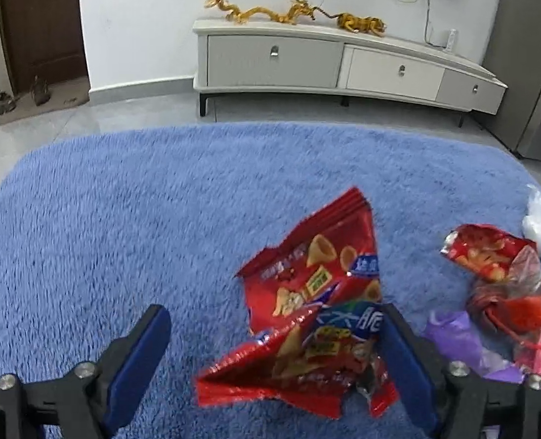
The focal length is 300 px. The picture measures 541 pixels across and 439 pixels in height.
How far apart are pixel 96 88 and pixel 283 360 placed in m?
1.70

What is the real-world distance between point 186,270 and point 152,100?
4.900 ft

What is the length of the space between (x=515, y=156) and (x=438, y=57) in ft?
2.75

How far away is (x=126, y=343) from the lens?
8.1 centimetres

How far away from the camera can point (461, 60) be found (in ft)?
4.45

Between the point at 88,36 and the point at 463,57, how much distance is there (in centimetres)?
220.1

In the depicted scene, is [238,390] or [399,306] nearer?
[238,390]

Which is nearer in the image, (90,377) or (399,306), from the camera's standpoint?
(90,377)

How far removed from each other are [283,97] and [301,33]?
415 millimetres

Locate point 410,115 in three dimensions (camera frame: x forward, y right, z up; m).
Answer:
(1.529, 0.796, 0.597)

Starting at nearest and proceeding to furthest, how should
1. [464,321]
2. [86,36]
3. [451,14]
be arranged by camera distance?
1. [464,321]
2. [86,36]
3. [451,14]

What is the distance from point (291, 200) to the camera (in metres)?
0.20

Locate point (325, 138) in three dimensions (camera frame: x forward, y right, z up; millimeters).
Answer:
(261, 49, 72)

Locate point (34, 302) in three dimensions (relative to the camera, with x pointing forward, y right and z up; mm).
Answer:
(131, -136, -47)

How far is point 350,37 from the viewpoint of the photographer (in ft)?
3.68

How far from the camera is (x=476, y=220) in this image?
203mm

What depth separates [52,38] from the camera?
140.4 cm

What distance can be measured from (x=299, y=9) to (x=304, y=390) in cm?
146.8

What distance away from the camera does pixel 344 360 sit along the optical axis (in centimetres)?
9.9

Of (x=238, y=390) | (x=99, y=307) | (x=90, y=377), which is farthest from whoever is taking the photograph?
(x=99, y=307)

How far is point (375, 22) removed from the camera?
120.1cm

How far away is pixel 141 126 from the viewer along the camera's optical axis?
119.8 centimetres

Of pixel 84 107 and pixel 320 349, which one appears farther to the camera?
pixel 84 107
